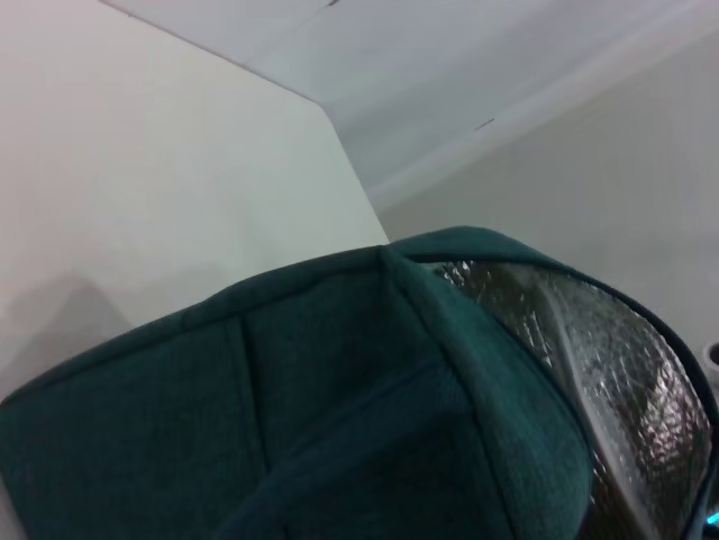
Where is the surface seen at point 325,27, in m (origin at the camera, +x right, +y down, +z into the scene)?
(-0.026, -0.230, 0.646)

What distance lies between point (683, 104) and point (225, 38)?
43.83 inches

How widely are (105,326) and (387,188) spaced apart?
111.8 cm

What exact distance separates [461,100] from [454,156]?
13.43 inches

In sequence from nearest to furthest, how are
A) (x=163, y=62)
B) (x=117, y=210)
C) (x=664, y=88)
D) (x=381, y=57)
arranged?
1. (x=117, y=210)
2. (x=163, y=62)
3. (x=381, y=57)
4. (x=664, y=88)

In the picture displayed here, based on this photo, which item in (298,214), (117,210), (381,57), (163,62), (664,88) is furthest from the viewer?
(664,88)

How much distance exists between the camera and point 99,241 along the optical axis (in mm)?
349

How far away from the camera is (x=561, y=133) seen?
4.753 ft

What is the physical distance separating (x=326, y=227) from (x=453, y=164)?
0.85 meters

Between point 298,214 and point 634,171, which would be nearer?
point 298,214

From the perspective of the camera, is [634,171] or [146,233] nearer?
[146,233]

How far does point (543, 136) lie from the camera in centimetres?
146.0

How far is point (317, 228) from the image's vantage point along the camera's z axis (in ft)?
2.10

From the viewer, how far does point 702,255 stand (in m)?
1.45

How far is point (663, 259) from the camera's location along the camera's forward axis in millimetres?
1463

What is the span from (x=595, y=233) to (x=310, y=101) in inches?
34.85

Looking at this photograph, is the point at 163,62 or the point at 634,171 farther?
the point at 634,171

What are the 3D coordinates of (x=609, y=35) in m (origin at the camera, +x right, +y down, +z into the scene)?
(0.396, -0.367, 1.067)

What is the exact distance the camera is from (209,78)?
22.71 inches

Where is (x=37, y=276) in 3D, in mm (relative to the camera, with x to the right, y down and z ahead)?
(-137, 1, 301)

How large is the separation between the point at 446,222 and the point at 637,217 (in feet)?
1.31

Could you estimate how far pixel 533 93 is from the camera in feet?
3.96

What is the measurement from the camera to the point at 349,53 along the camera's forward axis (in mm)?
726
